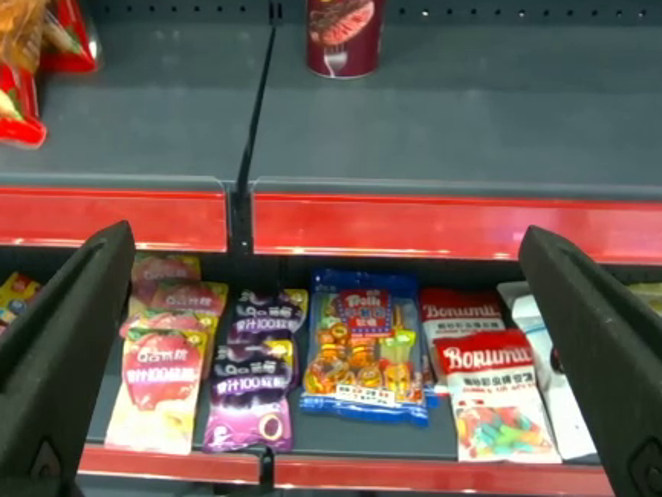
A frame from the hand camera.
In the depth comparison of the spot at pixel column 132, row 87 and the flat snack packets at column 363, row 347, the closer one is the spot at pixel column 132, row 87.
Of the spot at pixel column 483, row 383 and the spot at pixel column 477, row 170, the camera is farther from the spot at pixel column 483, row 383.
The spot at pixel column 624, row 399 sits 9.0 cm from the camera.
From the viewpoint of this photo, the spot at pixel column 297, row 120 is 37.9 cm away.
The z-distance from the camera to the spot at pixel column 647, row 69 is 46.1 cm.
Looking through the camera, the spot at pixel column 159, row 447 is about 57.9 cm away.
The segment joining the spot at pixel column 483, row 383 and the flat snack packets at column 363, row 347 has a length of 15.5 cm.
